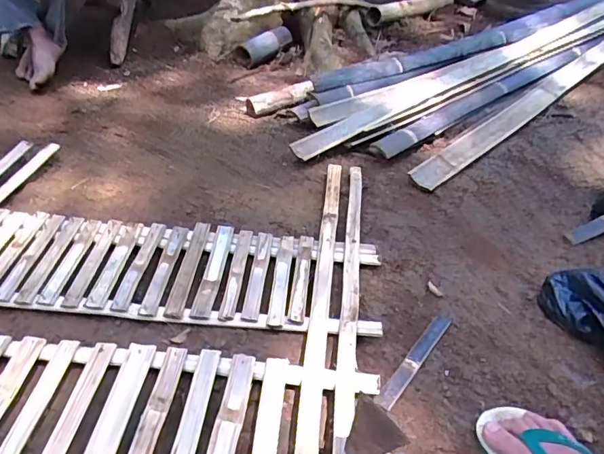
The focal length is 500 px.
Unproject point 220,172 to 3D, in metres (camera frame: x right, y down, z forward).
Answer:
(-0.186, -0.125, 1.136)

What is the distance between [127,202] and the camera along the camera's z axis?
102.9cm

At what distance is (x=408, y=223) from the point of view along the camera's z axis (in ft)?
3.294

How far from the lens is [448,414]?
688mm

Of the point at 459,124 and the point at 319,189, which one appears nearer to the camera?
the point at 319,189

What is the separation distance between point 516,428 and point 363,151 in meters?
0.708

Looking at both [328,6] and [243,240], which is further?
[328,6]

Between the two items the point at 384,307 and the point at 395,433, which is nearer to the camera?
the point at 395,433

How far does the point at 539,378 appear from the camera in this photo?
74.1 cm

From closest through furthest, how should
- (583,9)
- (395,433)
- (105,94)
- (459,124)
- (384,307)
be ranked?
(395,433)
(384,307)
(459,124)
(105,94)
(583,9)

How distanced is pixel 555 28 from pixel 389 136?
2.898 ft

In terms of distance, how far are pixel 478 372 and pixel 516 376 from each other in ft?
0.184

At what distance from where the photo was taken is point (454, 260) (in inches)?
36.51

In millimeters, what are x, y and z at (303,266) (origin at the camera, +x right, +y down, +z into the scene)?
(2, 68, 851)

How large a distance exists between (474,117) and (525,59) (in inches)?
13.34

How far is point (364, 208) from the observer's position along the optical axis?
1.042m

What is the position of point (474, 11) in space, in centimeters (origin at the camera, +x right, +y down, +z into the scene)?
(65.6, -81.9, 189.2)

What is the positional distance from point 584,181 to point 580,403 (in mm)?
619

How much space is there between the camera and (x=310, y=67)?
1683mm

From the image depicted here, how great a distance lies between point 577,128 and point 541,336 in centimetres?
74.8

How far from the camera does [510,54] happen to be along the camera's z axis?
1478mm

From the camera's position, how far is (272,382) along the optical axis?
690mm

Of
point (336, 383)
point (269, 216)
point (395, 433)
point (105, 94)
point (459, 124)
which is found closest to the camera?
point (395, 433)
